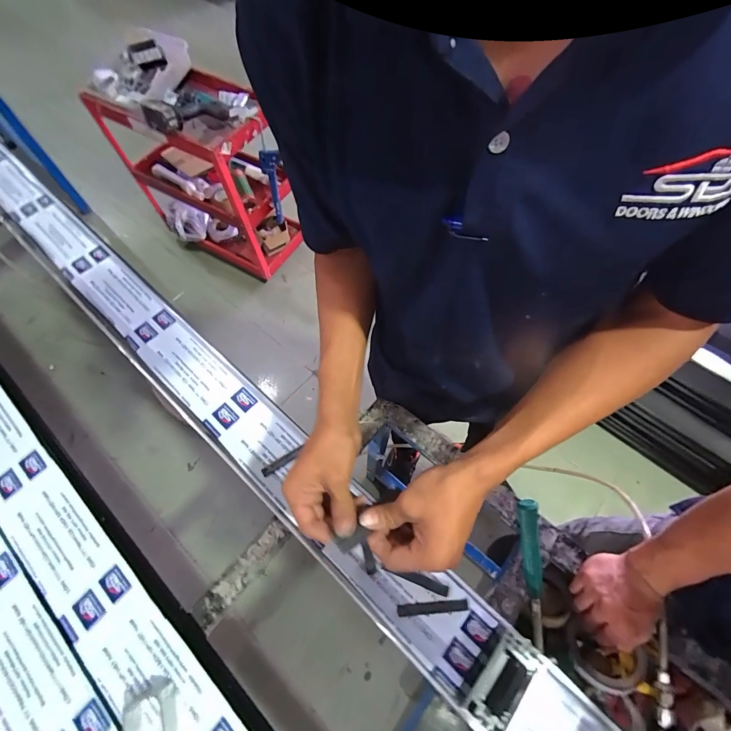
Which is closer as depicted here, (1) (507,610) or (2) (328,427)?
(2) (328,427)

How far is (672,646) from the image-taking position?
0.509 metres

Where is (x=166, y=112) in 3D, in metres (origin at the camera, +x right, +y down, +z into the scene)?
(-0.589, -0.751, 1.052)

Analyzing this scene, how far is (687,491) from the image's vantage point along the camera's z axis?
3.869ft

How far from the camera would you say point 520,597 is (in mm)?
539

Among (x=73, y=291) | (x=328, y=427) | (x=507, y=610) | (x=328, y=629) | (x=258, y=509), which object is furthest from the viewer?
(x=258, y=509)

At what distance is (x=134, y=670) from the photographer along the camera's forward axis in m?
0.452

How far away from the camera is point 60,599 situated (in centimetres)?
48.2

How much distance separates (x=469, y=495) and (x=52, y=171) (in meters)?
2.165

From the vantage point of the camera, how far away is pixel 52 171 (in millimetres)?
1574

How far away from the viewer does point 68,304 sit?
175.6cm

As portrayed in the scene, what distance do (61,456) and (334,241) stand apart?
589 mm

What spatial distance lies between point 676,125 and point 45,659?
2.633ft

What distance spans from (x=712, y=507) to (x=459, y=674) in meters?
0.380

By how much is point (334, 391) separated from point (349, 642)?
1.135m

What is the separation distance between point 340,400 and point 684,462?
1.460m

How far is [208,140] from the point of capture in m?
1.190

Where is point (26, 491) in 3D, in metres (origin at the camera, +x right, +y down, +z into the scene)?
(-0.519, 0.193, 0.544)

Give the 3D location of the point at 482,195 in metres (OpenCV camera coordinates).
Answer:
(0.076, -0.112, 0.232)

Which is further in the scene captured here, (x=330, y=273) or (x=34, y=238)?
(x=34, y=238)

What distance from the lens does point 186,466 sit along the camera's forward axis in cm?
139.1

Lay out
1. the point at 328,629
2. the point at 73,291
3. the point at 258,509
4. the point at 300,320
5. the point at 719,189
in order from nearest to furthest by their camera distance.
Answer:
the point at 719,189 < the point at 73,291 < the point at 328,629 < the point at 258,509 < the point at 300,320

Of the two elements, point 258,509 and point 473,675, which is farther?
point 258,509
